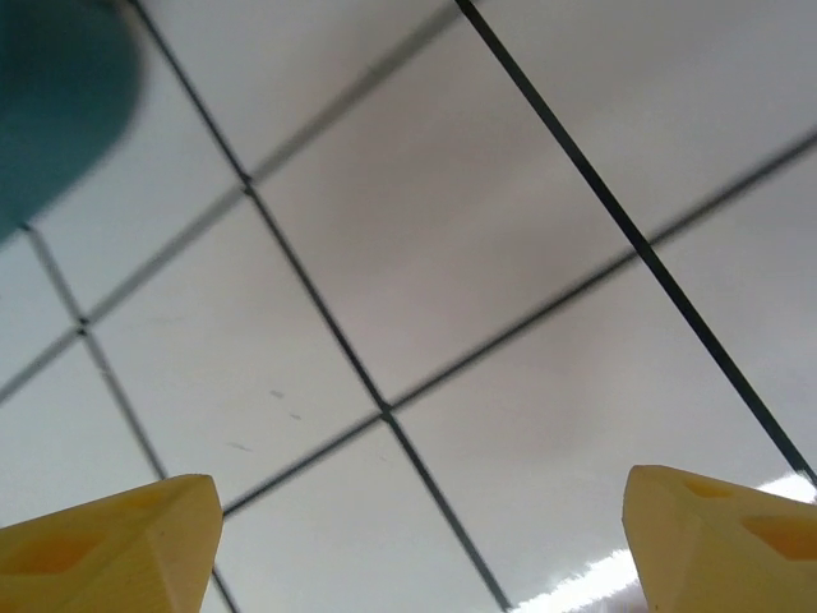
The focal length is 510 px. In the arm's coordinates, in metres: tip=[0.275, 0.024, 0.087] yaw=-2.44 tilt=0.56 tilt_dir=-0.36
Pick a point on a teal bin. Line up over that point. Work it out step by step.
Teal bin: at (69, 54)
Going straight down, the gripper lands at: (486, 418)
Error right in the picture: about -0.125 m
Error up in the picture: about 0.122 m
Picture right, in the arm's axes = (cos(yaw), sin(yaw)) = (cos(-2.44), sin(-2.44)) = (-0.764, -0.645)
Picture up, in the arm's axes = (-sin(yaw), cos(yaw)) = (0.645, -0.764)
Move = error right * picture right + error up * picture up = -0.125 * (-0.764, -0.645) + 0.122 * (0.645, -0.764) = (0.174, -0.013) m
New position = tip + move = (0.275, 0.024) + (0.174, -0.013) = (0.449, 0.011) m
Length of the move = sqrt(0.174^2 + (-0.013)^2) = 0.174 m
Lined up to begin with (within 0.02 m)? 0.174 >= 0.02, so no
